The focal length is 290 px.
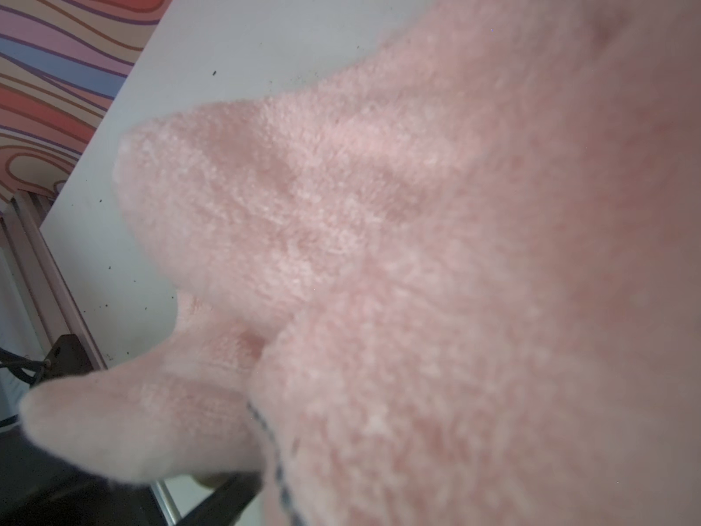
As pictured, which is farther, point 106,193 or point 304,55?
point 106,193

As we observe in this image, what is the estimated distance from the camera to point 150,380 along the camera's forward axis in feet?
0.269

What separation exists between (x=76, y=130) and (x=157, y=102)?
177mm

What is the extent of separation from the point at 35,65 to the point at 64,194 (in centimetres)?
12.9

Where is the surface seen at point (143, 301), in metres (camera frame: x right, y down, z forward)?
(-0.184, 0.032, 0.255)

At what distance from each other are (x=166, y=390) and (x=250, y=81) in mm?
244

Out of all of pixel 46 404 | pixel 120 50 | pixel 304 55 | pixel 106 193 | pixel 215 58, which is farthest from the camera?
pixel 120 50

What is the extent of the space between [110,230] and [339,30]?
0.892 ft

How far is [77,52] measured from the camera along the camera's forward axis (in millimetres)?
323

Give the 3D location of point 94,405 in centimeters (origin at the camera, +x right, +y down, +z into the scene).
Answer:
(-7.0, 3.7, 7.8)

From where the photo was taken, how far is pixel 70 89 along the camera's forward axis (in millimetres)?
336

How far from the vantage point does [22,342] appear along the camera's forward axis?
30.2cm

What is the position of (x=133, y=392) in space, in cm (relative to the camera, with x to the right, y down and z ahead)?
(-6.1, 3.4, 8.0)

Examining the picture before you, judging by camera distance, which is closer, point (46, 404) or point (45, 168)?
point (46, 404)

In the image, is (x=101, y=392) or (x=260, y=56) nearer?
(x=101, y=392)

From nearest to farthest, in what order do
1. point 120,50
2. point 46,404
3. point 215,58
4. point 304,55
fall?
1. point 46,404
2. point 304,55
3. point 215,58
4. point 120,50

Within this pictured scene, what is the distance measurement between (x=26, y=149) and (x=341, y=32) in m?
0.400

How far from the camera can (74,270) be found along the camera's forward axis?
0.294 m

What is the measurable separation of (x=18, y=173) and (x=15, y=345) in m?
0.195

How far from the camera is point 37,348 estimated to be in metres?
0.292

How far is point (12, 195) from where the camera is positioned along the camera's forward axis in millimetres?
351

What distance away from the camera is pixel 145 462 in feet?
0.247

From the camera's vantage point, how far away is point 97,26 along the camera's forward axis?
32.3cm
